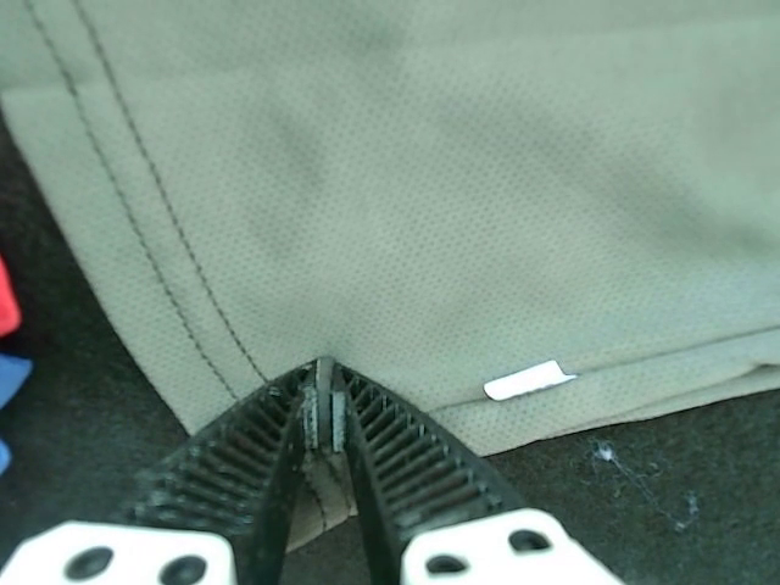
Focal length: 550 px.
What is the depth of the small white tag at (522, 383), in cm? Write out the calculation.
Actual span ≈ 2.1 cm
Edges: (486, 395), (562, 370)
Span in pixels = √((562 - 486)² + (395 - 370)²) = 80 px
Depth = focal length × actual span / span in pixels = 550 × 2.1 / 80 = 14.4 cm
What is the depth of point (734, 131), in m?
0.145
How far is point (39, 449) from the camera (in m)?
0.131
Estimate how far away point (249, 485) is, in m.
0.100
